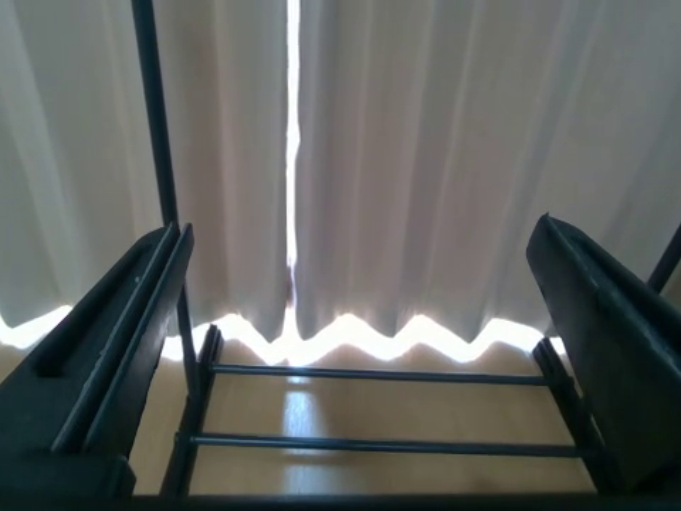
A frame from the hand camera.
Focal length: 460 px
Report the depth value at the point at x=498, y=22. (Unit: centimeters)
Approx. 70.4 cm
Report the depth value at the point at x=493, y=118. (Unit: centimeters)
Approx. 77.8 cm
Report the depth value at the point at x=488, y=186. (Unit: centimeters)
Approx. 84.2 cm
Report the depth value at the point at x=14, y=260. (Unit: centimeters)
Approx. 92.1 cm
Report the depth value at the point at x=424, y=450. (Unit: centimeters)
Approx. 84.8 cm
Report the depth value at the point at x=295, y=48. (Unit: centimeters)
Approx. 67.3 cm
